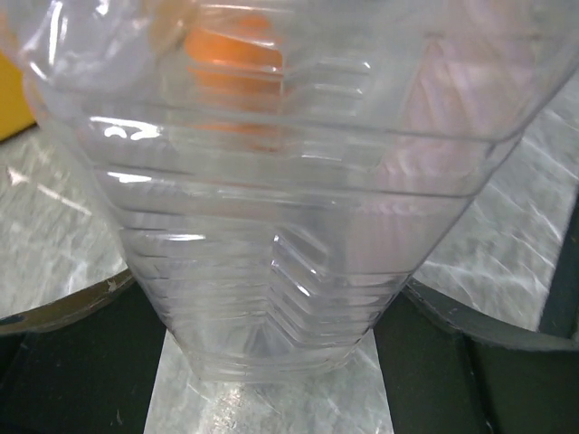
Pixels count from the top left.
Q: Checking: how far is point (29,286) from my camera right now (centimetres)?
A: 27.0 centimetres.
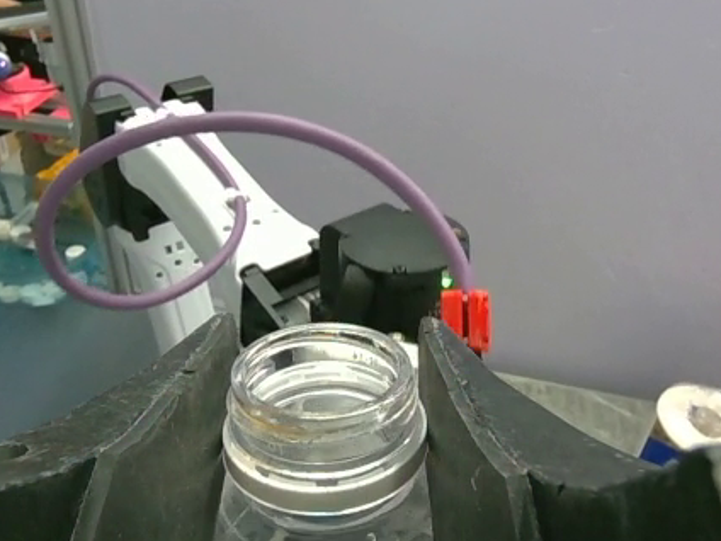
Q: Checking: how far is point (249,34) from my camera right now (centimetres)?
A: 72.1 centimetres.
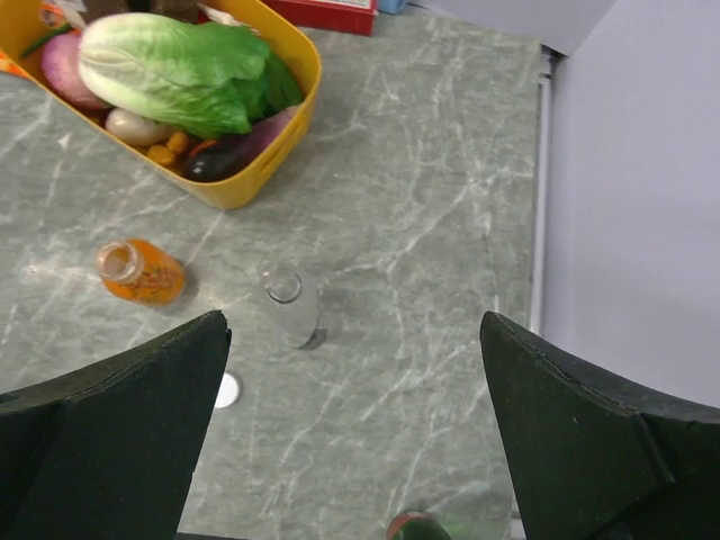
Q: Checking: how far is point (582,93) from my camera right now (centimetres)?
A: 59.9 centimetres.
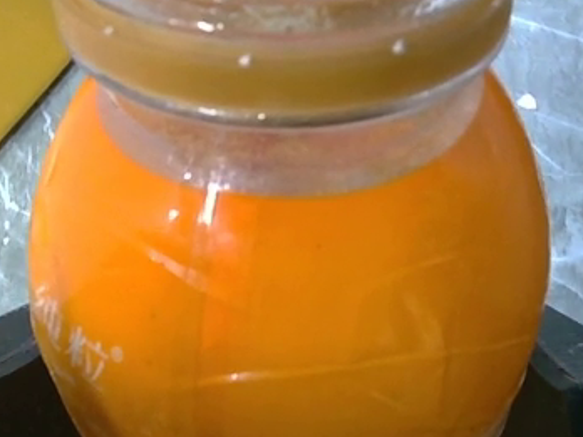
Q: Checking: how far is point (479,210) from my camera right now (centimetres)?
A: 6.6 centimetres.
